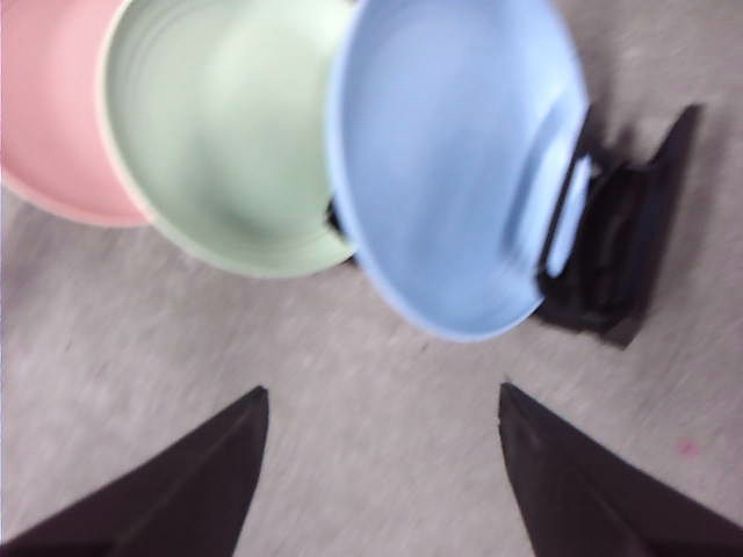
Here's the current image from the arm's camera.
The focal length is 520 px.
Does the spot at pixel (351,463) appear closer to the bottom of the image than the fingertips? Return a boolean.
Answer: True.
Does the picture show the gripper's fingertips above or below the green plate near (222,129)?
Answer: Below.
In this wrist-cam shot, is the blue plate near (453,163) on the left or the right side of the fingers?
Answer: Right.
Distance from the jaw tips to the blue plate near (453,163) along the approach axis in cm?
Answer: Approx. 19.2 centimeters.
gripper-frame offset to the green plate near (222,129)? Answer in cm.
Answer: Left: 10.0 centimeters, up: 3.9 centimeters, forward: 23.9 centimeters.
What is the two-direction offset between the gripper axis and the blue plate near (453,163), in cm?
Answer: Right: 4.0 centimeters, up: 2.6 centimeters.
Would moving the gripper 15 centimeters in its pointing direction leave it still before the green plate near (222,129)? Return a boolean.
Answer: True
